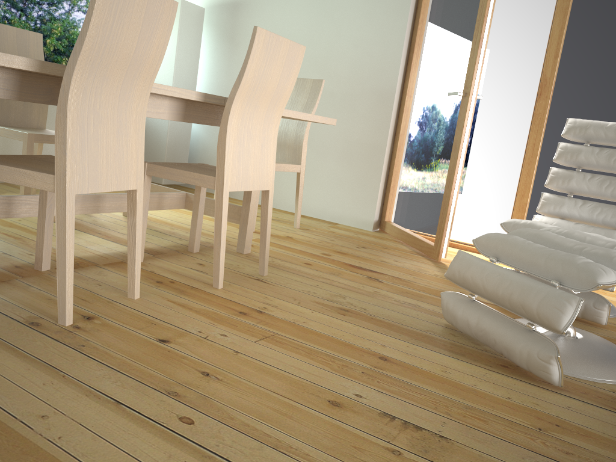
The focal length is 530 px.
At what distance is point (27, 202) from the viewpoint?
2227 mm

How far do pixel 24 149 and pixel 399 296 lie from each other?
2.12m

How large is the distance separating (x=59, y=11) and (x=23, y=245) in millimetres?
2766

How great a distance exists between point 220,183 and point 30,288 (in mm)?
758

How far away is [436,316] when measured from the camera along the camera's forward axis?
2194mm

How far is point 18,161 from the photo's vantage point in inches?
66.9

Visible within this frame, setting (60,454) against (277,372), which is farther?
(277,372)

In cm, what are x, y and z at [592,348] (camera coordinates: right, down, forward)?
(101, 48, 190)

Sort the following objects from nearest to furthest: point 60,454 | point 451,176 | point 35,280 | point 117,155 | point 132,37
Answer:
point 60,454 → point 132,37 → point 117,155 → point 35,280 → point 451,176

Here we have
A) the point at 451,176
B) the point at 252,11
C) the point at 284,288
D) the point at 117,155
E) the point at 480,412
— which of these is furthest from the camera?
the point at 252,11

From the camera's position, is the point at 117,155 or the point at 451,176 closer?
the point at 117,155

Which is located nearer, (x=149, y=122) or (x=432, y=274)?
(x=432, y=274)

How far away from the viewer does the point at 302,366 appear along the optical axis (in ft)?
5.05

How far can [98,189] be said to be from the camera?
1638 mm

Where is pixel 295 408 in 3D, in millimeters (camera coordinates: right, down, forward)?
(-30, 473, 1302)

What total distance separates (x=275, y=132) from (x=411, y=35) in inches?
79.6

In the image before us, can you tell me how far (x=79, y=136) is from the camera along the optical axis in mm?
1542

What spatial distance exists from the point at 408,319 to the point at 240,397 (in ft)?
3.15

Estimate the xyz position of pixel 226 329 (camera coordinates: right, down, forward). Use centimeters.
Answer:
(-26, 37, 172)

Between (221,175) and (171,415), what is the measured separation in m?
1.07

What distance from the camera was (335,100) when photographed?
4086mm

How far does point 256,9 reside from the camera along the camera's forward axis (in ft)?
14.4

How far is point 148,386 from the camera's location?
1304 millimetres
